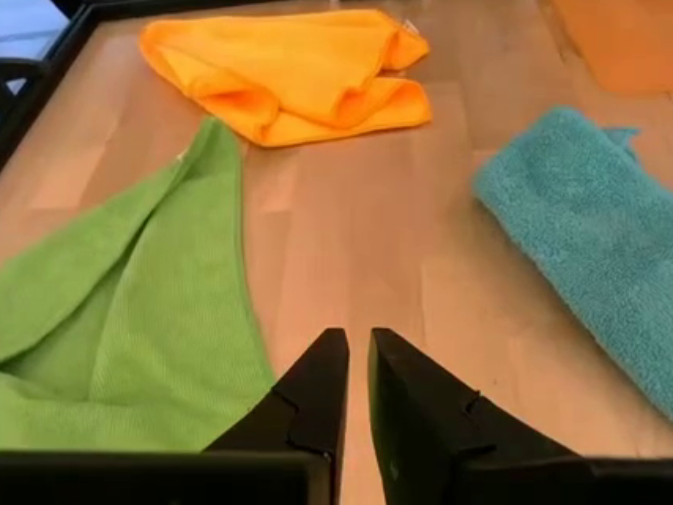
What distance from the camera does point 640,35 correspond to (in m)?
0.40

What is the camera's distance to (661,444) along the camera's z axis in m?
0.26

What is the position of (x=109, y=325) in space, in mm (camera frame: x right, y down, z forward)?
(-143, 46, 312)

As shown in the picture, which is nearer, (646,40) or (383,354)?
(383,354)

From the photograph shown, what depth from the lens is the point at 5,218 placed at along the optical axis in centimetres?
41.8

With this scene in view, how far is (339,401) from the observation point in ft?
0.23

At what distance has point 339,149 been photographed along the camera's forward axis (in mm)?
429

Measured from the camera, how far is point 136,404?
0.28 meters

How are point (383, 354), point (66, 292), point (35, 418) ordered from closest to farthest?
point (383, 354)
point (35, 418)
point (66, 292)

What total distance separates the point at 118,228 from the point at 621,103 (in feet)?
1.36

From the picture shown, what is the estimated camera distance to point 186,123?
1.567ft

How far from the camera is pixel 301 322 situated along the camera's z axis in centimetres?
32.1

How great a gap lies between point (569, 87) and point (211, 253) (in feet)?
1.10

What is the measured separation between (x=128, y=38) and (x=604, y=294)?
0.59 m

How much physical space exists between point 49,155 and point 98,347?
25.5cm

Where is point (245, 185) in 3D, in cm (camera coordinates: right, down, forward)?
(-7.5, -5.4, 41.2)

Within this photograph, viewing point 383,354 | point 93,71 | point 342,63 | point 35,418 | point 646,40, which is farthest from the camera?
point 93,71

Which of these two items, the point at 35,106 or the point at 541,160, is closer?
the point at 541,160

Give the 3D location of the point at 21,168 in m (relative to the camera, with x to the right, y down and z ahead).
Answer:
(-0.295, -0.079, 0.463)

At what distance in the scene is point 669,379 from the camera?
0.846 ft

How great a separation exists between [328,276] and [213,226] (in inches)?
3.87

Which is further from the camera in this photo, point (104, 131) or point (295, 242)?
point (104, 131)

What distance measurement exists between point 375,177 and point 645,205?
18.1cm
